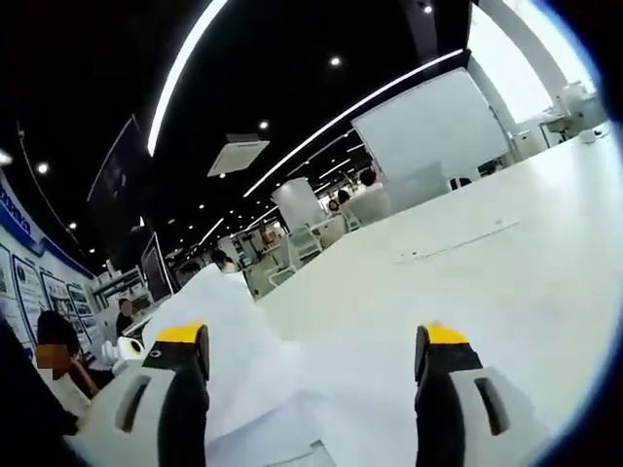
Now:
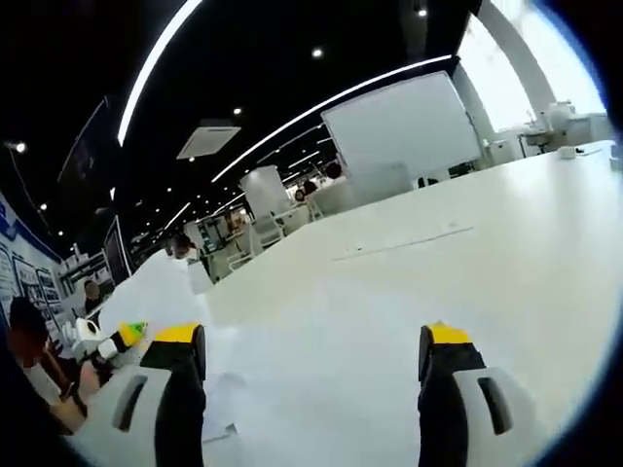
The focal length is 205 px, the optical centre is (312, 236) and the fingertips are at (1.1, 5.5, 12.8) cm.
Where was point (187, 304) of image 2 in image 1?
[247, 319]
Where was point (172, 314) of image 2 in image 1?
[232, 330]
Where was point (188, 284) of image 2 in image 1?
[249, 297]
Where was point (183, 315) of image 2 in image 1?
[244, 330]
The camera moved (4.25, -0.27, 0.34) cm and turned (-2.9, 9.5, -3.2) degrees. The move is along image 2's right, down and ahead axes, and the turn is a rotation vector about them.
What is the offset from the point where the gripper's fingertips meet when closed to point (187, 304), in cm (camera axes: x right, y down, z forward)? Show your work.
In image 1: (247, 319)
Lens distortion: too large to triangulate
Depth by eye ~ 25.3 cm
Right of the camera ~ -18.6 cm
Down from the camera ~ 10.1 cm
Offset = (right, down, depth) - fingertips = (-18.6, 10.1, 25.3) - (1.1, 5.5, 12.8) = (-19.7, 4.6, 12.5) cm
Between the fingers? no
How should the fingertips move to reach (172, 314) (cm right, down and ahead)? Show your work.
In image 1: (232, 330)
Lens distortion: too large to triangulate
Depth by eye ~ 23.3 cm
Right of the camera ~ -20.3 cm
Down from the camera ~ 11.5 cm
Offset = (right, down, depth) - fingertips = (-20.3, 11.5, 23.3) - (1.1, 5.5, 12.8) = (-21.4, 6.0, 10.5) cm
Between the fingers? no
